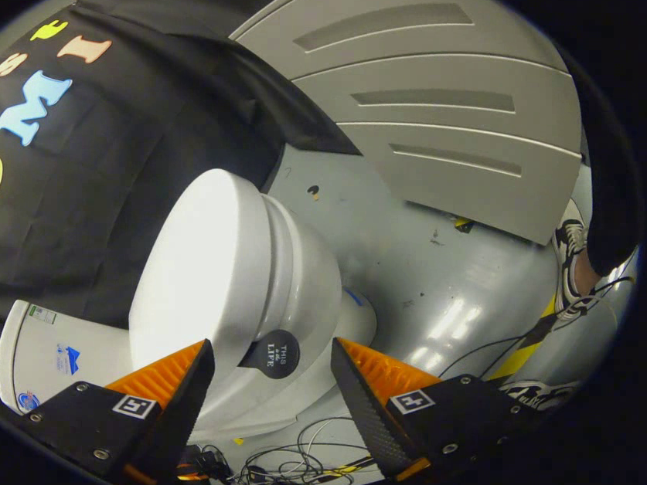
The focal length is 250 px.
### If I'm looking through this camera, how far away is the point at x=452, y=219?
0.511m.

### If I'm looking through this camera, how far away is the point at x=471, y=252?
0.464m.

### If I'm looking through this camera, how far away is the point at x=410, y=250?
0.550m.

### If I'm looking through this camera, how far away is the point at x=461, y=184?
0.338m.

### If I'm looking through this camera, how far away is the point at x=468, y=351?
0.387m.

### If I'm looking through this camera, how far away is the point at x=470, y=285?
0.441m.

